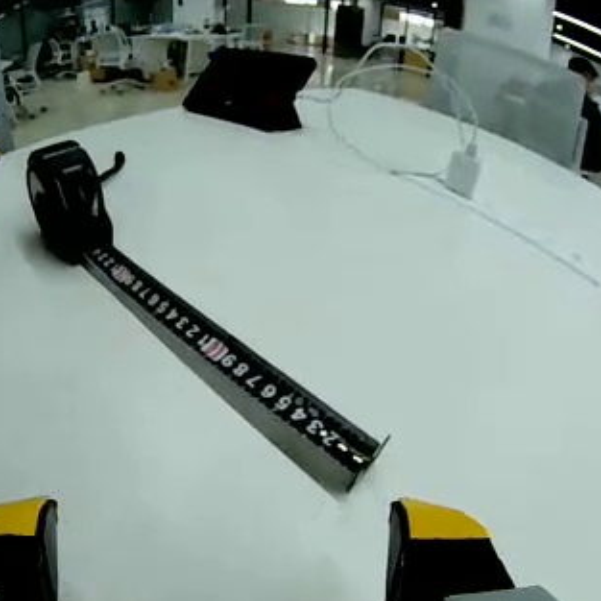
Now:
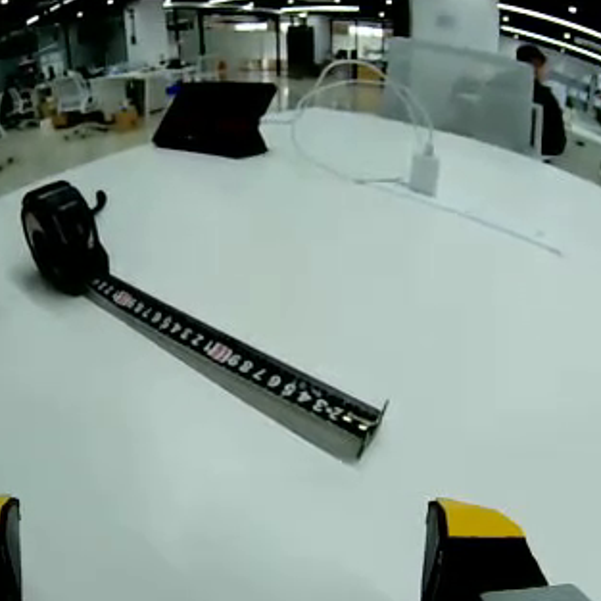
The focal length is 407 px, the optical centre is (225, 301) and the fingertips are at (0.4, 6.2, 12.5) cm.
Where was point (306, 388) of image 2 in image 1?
[302, 405]
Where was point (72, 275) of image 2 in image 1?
[71, 243]
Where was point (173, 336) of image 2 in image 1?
[168, 324]
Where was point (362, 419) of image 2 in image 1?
[358, 450]
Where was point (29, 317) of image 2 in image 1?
[25, 282]
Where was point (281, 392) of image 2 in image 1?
[274, 405]
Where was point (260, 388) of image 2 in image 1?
[251, 398]
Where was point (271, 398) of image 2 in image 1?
[263, 410]
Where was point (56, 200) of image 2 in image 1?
[61, 162]
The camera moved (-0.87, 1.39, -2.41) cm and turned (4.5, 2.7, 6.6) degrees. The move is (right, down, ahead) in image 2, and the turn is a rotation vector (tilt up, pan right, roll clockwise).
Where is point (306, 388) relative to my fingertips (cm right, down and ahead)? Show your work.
Match in image 1: (302, 405)
Lens distortion: small
With the camera's turn undone = (302, 405) rotated by (-4.5, -2.7, -6.6) degrees = (297, 430)
Shift in y = 430 - 388 = 42 px
Pixels from centre = 430 - 301 = 129 px
Depth = (focal length × move down - pixels from centre × move ahead) / shift = (407 × 1.39 - 129 × (-2.41)) / 42 = (565.73 - (-310.89)) / 42 = 876.62 / 42 = 20.9 cm
Right of the camera ≈ 4.3 cm
Down from the camera ≈ 4.6 cm
Offset = (right, down, depth) - fingertips = (4.3, 4.6, 20.9) - (0.4, 6.2, 12.5) = (3.9, -1.6, 8.4) cm
Would the fingertips close on that exact spot? no
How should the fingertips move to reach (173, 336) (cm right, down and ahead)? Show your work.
Match in image 1: (168, 324)
Lens distortion: small
With the camera's turn undone = (168, 324) rotated by (-4.5, -2.7, -6.6) degrees = (153, 364)
Shift in y = 364 - 336 = 28 px
Pixels from centre = 364 - 301 = 63 px
Depth = (focal length × move down - pixels from centre × move ahead) / shift = (407 × 1.39 - 63 × (-2.41)) / 28 = (565.73 - (-151.83)) / 28 = 717.56 / 28 = 25.6 cm
Right of the camera = (x - centre x) × depth / focal length = (173 - 225) × 25.6 / 407 = -3.3 cm
Down from the camera = (y - centre y) × depth / focal length = (336 - 301) × 25.6 / 407 = 2.2 cm
Offset = (right, down, depth) - fingertips = (-3.3, 2.2, 25.6) - (0.4, 6.2, 12.5) = (-3.7, -4.0, 13.1) cm
Would the fingertips close on that exact spot? no
